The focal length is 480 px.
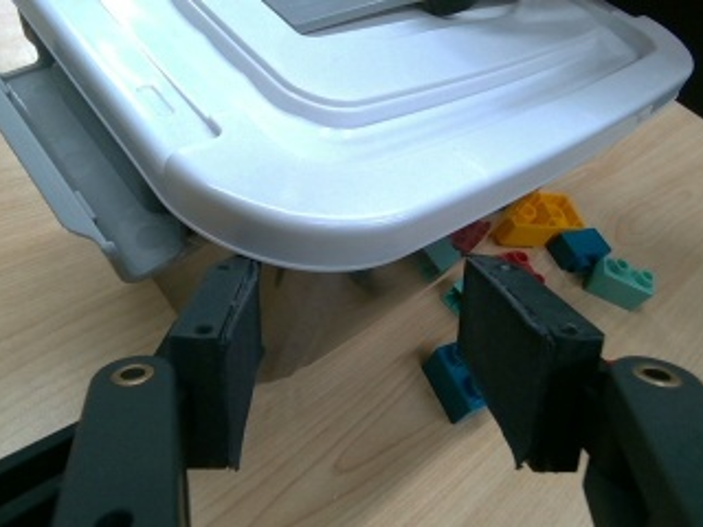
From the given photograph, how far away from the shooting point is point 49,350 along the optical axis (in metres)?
0.192

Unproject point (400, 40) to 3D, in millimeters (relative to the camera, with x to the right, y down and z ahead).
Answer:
(15, -71, 152)

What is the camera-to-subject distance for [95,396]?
0.061m

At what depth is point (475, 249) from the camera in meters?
0.303

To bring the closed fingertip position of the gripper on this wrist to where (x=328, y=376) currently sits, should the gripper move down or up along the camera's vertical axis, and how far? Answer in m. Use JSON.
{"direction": "down", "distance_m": 0.045}

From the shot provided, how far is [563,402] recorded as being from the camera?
0.075m

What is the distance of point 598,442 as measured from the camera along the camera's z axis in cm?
7.2

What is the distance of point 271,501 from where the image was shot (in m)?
0.185

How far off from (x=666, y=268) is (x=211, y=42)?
350 mm

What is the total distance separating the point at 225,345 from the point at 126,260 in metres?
0.037

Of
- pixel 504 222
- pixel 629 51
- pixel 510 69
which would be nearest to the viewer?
pixel 510 69

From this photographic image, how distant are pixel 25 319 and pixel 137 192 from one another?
13.8 cm

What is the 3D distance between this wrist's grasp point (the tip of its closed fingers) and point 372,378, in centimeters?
12.5

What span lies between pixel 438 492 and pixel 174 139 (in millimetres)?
185

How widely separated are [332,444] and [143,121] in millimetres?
161

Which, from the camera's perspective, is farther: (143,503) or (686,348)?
(686,348)

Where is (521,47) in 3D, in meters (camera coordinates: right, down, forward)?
(0.063, -0.080, 0.180)

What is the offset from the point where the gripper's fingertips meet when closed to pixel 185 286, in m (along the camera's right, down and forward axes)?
(-0.070, 0.002, 0.077)

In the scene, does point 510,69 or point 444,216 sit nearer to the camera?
point 444,216

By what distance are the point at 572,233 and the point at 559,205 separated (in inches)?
1.26

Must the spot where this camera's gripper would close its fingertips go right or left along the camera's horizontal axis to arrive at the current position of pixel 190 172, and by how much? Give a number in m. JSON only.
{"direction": "left", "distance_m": 0.030}

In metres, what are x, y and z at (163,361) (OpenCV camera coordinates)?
(-0.028, 0.014, 0.068)

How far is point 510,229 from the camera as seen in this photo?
0.990 ft

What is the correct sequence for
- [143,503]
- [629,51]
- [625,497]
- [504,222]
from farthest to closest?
[504,222] > [629,51] > [625,497] > [143,503]

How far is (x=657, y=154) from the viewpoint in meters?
0.446

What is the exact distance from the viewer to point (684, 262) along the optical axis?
14.11 inches

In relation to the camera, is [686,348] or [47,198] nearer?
[47,198]
